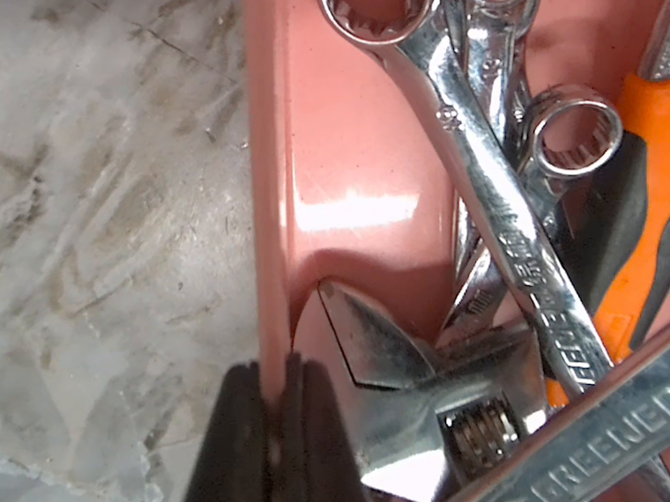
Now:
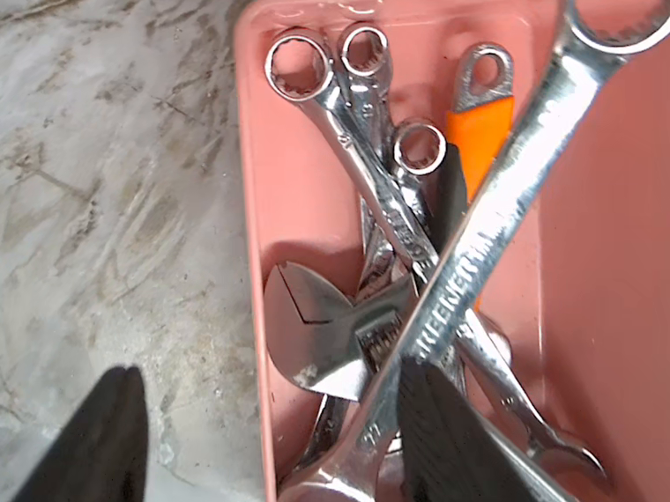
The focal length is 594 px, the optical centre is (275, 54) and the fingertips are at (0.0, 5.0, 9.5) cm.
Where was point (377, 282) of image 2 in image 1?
[471, 323]
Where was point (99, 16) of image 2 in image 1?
out of view
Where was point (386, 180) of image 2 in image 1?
[509, 184]
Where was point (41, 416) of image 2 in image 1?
out of view
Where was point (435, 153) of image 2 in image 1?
[600, 145]
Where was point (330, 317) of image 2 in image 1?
[396, 384]
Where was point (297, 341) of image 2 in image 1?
[344, 405]
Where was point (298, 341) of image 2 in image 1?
[345, 406]
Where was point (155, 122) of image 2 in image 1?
[131, 62]
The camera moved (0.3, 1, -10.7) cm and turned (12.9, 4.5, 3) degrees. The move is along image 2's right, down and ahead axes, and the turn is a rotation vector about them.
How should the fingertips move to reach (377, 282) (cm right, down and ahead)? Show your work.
In image 1: (471, 323)
Lens distortion: small
With the camera's turn undone = (471, 323) rotated by (-12.9, -4.5, -3) degrees = (463, 484)
Disparity in y = 484 − 282 = 202 px
Pixels from centre = 484 − 54 = 430 px
Depth = (focal length × move down − pixels from centre × move ahead) / disparity = (594 × 1 − 430 × (-10.7)) / 202 = (594 − (-4601)) / 202 = 5195 / 202 = 25.7 cm
Right of the camera ≈ 4.4 cm
Down from the camera ≈ 9.2 cm
From the fingertips = (right, down, depth) − fingertips = (4.4, 9.2, 25.7) − (0.0, 5.0, 9.5) = (4.4, 4.2, 16.2) cm
Is that point where the fingertips would close? no
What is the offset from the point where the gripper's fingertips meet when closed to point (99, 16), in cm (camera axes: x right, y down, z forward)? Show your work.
In image 1: out of view, so can't triangulate
Depth ≈ 24.8 cm
Right of the camera = (x − centre x) × depth / focal length = (99 − 275) × 24.8 / 594 = -7.3 cm
Down from the camera = (y − centre y) × depth / focal length = (16 − 54) × 24.8 / 594 = -1.6 cm
From the fingertips = (right, down, depth) − fingertips = (-7.3, -1.6, 24.8) − (0.0, 5.0, 9.5) = (-7.3, -6.6, 15.3) cm
Is that point where the fingertips would close? no
